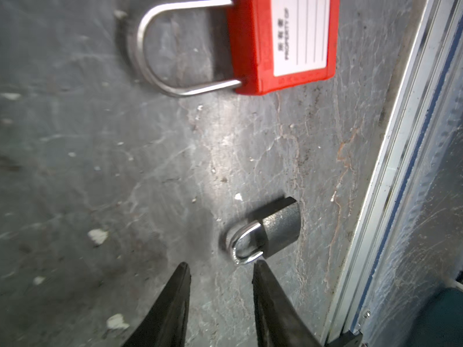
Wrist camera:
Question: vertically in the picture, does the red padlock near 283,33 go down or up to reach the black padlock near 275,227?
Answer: down

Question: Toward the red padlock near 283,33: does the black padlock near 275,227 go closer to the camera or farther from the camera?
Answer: closer

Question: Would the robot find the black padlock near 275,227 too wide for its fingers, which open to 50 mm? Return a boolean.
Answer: false

